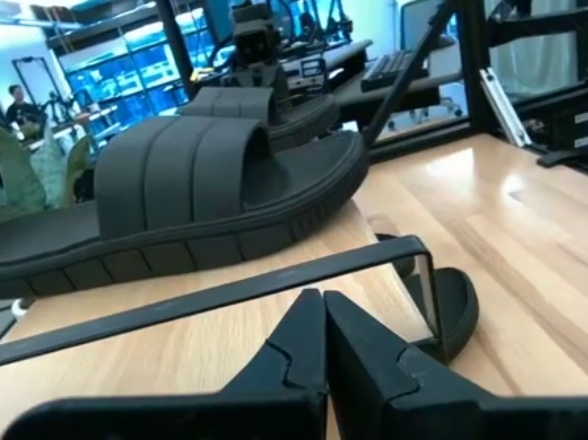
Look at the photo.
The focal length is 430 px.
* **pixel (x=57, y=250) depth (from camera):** 9 inches
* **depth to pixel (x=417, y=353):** 3 inches
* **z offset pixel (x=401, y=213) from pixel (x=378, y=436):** 19 inches
